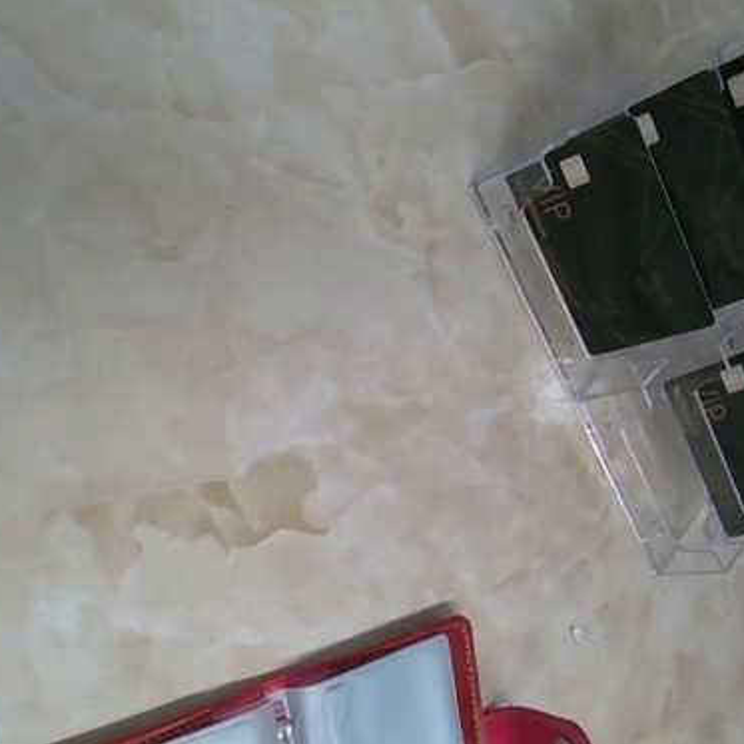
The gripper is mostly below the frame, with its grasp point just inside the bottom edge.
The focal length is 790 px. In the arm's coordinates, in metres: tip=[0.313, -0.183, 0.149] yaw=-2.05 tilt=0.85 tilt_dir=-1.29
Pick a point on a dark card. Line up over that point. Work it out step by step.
Dark card: at (689, 126)
Spot straight below the gripper: (39, 616)
Error right in the image: about 0.188 m
Error up in the image: about 0.161 m
Image right, in the arm's axes = (cos(yaw), sin(yaw)) = (cos(-2.05), sin(-2.05)) = (-0.461, -0.887)
Image up, in the arm's axes = (-sin(yaw), cos(yaw)) = (0.887, -0.461)
Move = error right * image right + error up * image up = 0.188 * (-0.461, -0.887) + 0.161 * (0.887, -0.461) = (0.056, -0.241) m
Target = tip + move = (0.313, -0.183) + (0.056, -0.241) = (0.369, -0.424) m
Distance to move = sqrt(0.056^2 + (-0.241)^2) = 0.247 m
Lined up before moving (within 0.02 m)? 0.247 >= 0.02, so no
